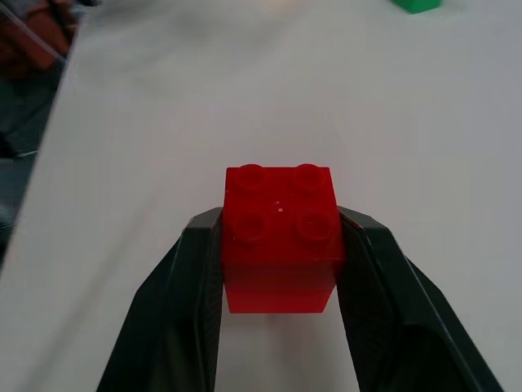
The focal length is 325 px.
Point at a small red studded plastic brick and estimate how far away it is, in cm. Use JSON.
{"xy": [279, 237], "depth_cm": 8.1}
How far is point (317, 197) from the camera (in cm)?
8.8
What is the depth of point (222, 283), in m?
0.082
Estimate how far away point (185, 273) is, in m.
0.063
